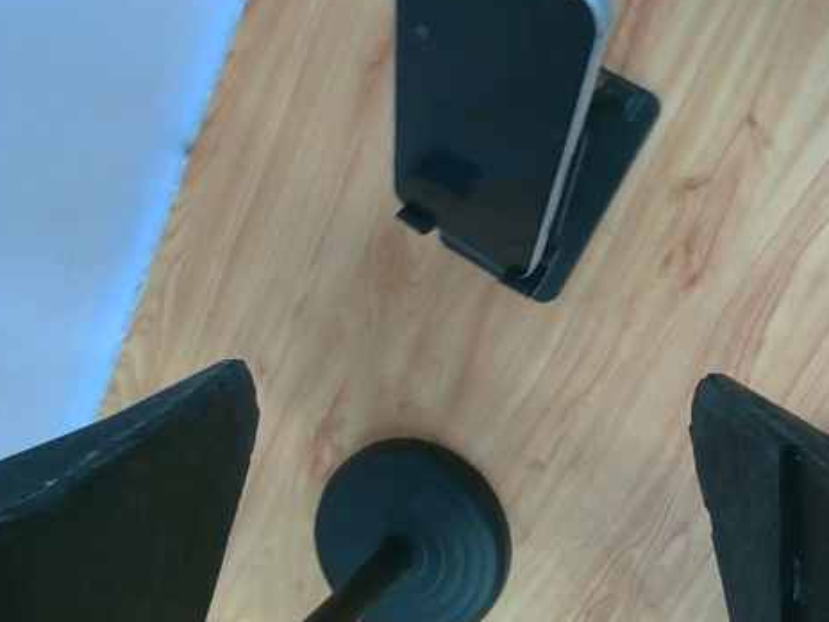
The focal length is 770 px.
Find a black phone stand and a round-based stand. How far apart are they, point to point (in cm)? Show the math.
Black phone stand: at (626, 106), depth: about 35.4 cm
Round-based stand: at (404, 494), depth: about 40.5 cm
Difference in the image plane: about 22.1 cm
Depth difference = 40.5 - 35.4 = 5.1 cm
Straight-line distance = sqrt(difference in the image plane^2 + depth difference^2) = sqrt(22.1^2 + 5.1^2) = 22.7 cm
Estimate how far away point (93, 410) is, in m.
0.49
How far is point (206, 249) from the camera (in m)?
0.45
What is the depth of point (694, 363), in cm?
37.1
